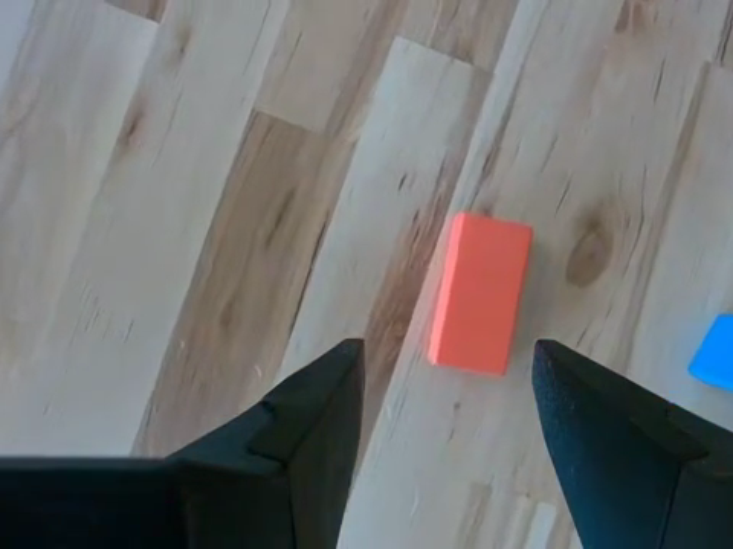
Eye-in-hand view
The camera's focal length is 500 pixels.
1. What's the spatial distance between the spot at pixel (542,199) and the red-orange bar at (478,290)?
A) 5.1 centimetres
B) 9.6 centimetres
A) 5.1 centimetres
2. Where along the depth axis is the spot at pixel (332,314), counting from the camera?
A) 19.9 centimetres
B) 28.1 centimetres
A) 19.9 centimetres
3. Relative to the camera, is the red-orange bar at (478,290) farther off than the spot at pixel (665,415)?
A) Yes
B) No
A) Yes
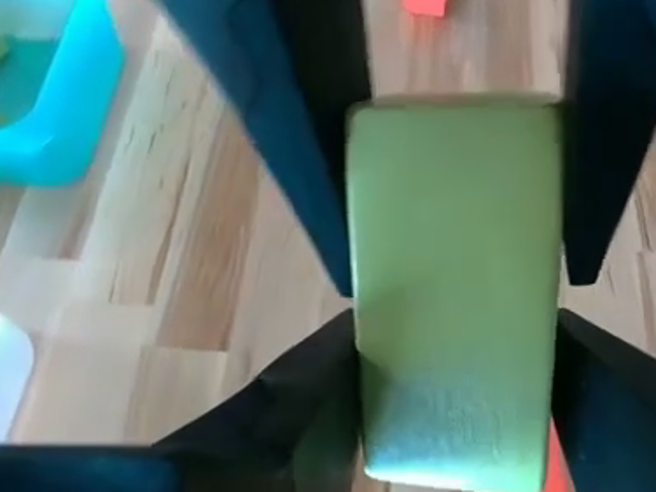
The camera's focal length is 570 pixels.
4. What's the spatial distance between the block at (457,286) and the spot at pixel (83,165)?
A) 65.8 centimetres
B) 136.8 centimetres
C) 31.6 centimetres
C) 31.6 centimetres
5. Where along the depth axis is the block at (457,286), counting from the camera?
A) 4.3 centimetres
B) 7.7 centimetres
B) 7.7 centimetres
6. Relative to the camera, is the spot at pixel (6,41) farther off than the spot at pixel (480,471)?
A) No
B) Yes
B) Yes
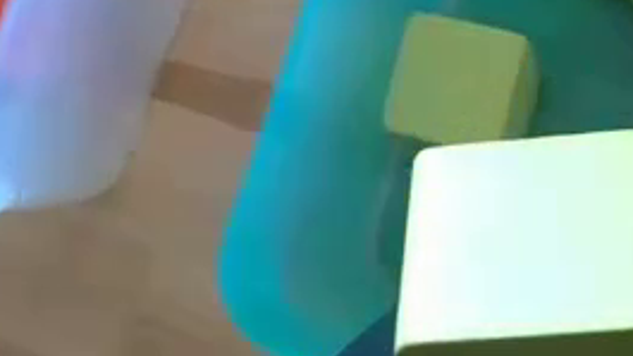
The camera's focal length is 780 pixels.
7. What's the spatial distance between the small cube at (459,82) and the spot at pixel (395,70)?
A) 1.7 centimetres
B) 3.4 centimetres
A) 1.7 centimetres
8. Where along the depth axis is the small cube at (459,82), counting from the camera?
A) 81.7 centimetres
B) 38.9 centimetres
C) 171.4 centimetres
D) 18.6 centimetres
D) 18.6 centimetres
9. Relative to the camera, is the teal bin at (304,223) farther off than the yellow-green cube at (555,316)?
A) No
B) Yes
B) Yes
